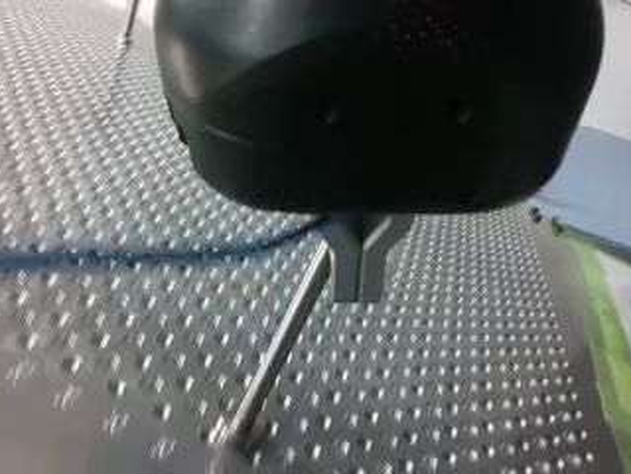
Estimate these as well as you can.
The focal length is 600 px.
Query: depth from camera for the spot at <121, 368>
(in centimeters) Leave out the unit.
Result: 24.1
Query: How much farther from the viewer is the spot at <596, 95> than the spot at <105, 350> in centimeters? Leave out the unit.
Result: 98.3
Query: Let me know the depth of the thin upright post at <280, 346>. (in centimeters) Leave out the unit.
Result: 21.5
Query: please estimate depth for the spot at <44, 186>
(in centimeters) Leave out the unit.
Result: 34.5
Query: Please tell me the depth of the spot at <448, 263> as seen from the camera. (in centimeters) Leave out the unit.
Result: 49.8
Query: How far is the spot at <36, 44> from where the picture was taken in centimeters? Leave out the unit.
Result: 56.6
Query: How much distance lies between the spot at <121, 368> and the thin upright post at <280, 346>, point to point in centimeters? Leave out the unit.
Result: 7.2
Query: What is the distance between the camera and the spot at <152, 78> in centimeters? Leave out the unit.
Result: 62.3
